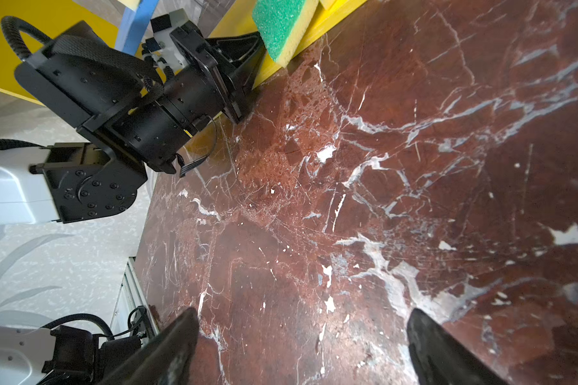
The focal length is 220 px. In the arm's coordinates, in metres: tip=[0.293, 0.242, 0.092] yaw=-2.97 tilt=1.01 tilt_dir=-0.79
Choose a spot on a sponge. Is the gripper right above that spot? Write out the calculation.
Sponge: at (281, 18)
Spot straight below the gripper: (378, 297)
Offset right in the picture ≈ -0.058 m
Offset up in the picture ≈ 0.260 m
Picture right, in the arm's axes = (cos(yaw), sin(yaw)) = (cos(-2.97), sin(-2.97)) = (-0.985, -0.171)
Picture up, in the arm's axes = (-sin(yaw), cos(yaw)) = (0.171, -0.985)
Move = offset right × picture right + offset up × picture up = -0.058 × (-0.985, -0.171) + 0.260 × (0.171, -0.985) = (0.102, -0.246) m
Goal = tip + move = (0.293, 0.242) + (0.102, -0.246) = (0.395, -0.004) m
Length of the move = √(0.102² + (-0.246)²) = 0.266 m
Lined up (within 0.02 m)? 0.266 ≥ 0.02, so no
